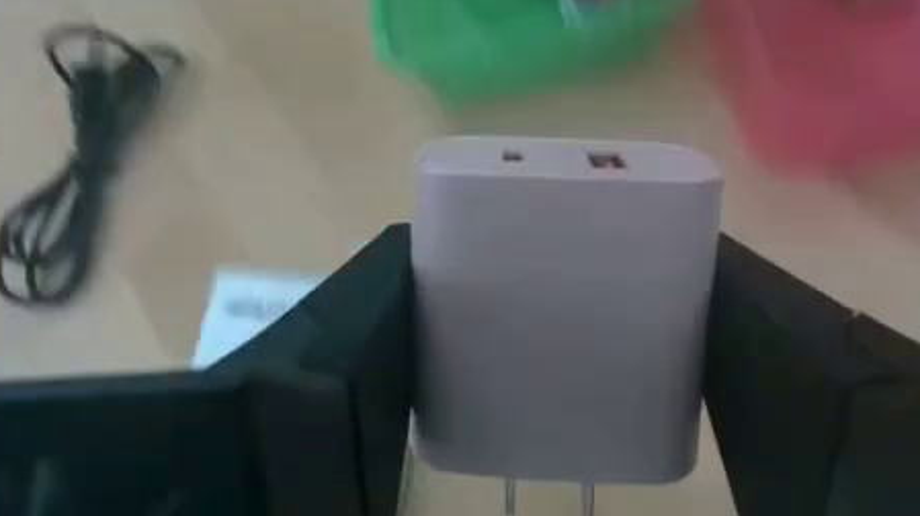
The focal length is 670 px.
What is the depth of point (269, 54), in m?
0.315
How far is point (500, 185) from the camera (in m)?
0.081
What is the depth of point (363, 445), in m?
0.062
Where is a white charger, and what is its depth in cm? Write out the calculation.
Location: (566, 226)
Edges: (416, 319), (704, 334)
Span in the image = √((704 - 416)² + (334 - 319)²) = 288 px
Actual span ≈ 3.7 cm
Distance from the camera = focal length × actual span / span in the image = 670 × 3.7 / 288 = 8.6 cm
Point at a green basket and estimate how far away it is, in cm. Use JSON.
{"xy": [462, 5], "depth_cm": 30.3}
